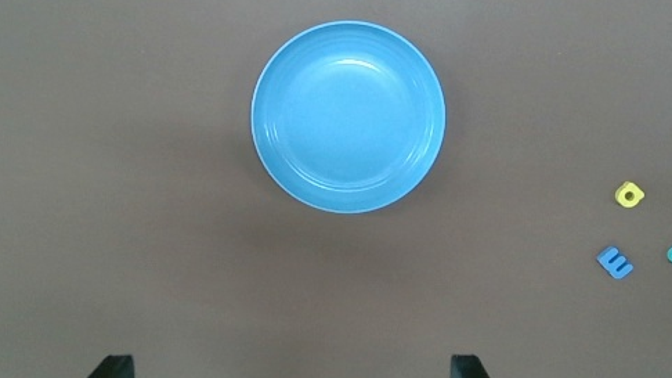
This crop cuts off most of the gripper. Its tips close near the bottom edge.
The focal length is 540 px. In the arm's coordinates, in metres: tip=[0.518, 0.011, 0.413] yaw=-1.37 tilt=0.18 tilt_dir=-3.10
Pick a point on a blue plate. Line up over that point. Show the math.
Blue plate: at (349, 112)
Spot straight below the gripper: (329, 118)
Offset right in the image ≈ 0.021 m
Offset up in the image ≈ 0.006 m
Image right, in the arm's axes = (cos(yaw), sin(yaw)) = (cos(-1.37), sin(-1.37)) = (0.199, -0.980)
Image up, in the arm's axes = (-sin(yaw), cos(yaw)) = (0.980, 0.199)
Move = offset right · image right + offset up · image up = 0.021 · (0.199, -0.980) + 0.006 · (0.980, 0.199) = (0.010, -0.019) m
Goal = tip + move = (0.518, 0.011) + (0.010, -0.019) = (0.528, -0.008) m
Length of the move = √(0.010² + (-0.019)²) = 0.021 m
Already lined up (within 0.02 m)? 0.021 ≥ 0.02, so no
